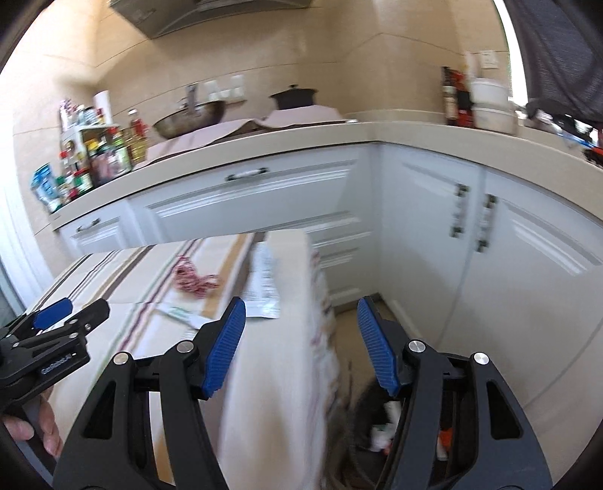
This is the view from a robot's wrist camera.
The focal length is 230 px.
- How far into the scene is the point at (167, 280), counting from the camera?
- 33.6 cm
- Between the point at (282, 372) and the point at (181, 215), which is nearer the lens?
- the point at (282, 372)
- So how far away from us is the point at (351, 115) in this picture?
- 100.0 cm
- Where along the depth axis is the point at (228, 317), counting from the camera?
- 9.7 cm
